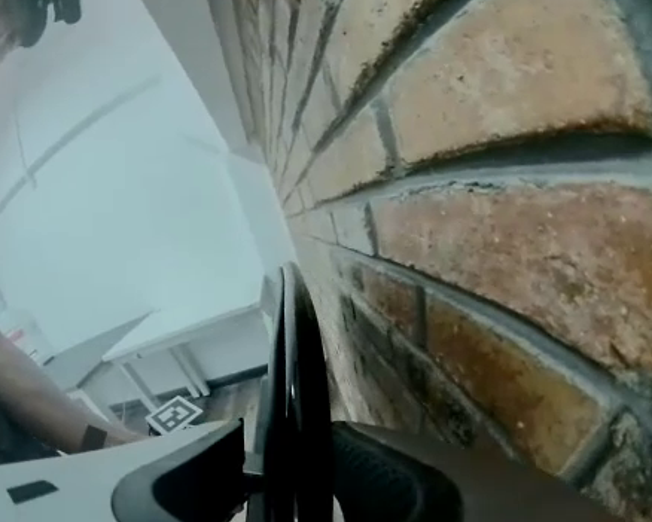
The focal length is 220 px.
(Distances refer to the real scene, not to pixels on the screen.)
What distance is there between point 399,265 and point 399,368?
0.105 meters

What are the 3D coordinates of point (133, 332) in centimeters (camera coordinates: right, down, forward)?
(-96.8, 32.3, 83.1)

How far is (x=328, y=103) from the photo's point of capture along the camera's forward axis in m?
0.178

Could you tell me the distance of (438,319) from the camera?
0.124 m

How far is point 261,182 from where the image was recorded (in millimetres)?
1106

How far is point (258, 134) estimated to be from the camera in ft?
3.202

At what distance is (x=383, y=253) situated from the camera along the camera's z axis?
177 mm

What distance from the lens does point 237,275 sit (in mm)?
1178

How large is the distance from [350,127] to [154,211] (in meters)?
1.306

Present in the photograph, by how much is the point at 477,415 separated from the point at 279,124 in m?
0.504

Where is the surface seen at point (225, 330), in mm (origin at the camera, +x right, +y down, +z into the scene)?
(-641, 437, 1283)

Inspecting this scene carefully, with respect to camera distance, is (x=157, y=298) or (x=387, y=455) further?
(x=157, y=298)

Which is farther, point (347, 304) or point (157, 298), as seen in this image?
point (157, 298)

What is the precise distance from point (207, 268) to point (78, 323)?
116.7 cm

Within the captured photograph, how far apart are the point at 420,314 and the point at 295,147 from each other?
12.87 inches

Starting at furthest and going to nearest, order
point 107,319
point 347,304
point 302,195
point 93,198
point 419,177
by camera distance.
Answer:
1. point 107,319
2. point 93,198
3. point 302,195
4. point 347,304
5. point 419,177

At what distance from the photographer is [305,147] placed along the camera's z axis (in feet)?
0.972

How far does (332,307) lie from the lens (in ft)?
1.594

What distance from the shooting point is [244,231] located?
3.766 ft

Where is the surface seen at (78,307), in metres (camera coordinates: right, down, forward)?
(-1.690, 0.223, 0.959)

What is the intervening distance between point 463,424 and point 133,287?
156.5cm

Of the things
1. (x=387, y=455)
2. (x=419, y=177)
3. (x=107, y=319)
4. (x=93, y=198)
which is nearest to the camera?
(x=387, y=455)
